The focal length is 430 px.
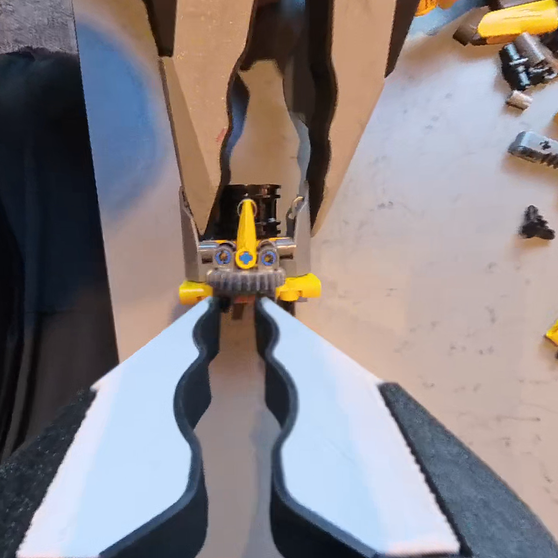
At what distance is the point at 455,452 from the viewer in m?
0.079

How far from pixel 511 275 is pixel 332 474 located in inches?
6.94

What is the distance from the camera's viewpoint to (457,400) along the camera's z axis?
19.9 cm

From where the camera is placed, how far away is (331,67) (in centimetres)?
17.3

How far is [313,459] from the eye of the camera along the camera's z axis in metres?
0.075

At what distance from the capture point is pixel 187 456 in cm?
7.3

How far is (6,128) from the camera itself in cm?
31.9

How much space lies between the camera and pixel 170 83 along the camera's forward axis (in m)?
0.155

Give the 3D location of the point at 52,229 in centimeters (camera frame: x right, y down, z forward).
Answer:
(-16.0, -3.3, 30.0)

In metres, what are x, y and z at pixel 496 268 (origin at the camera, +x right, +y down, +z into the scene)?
(0.100, -0.002, 0.216)

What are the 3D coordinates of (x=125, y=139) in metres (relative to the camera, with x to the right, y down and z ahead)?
(-0.077, -0.066, 0.221)

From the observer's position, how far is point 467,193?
0.736ft

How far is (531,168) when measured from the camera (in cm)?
22.9
